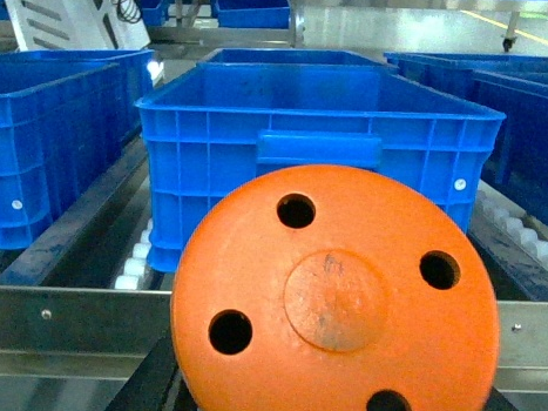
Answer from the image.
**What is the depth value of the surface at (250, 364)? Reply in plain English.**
Relative to the camera, the surface at (250, 364) sits at a depth of 65mm.

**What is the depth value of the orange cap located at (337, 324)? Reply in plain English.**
Relative to the camera, the orange cap located at (337, 324) sits at a depth of 64mm.

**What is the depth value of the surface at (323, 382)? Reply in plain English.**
Relative to the camera, the surface at (323, 382) sits at a depth of 64mm.

